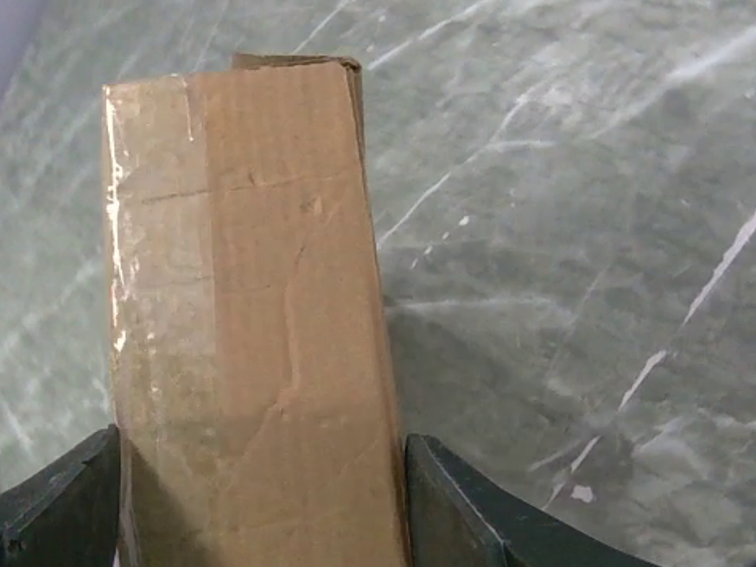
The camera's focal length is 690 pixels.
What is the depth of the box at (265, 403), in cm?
14.1
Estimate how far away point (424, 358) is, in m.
0.315
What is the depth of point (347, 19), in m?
0.362
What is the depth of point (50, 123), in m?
0.504
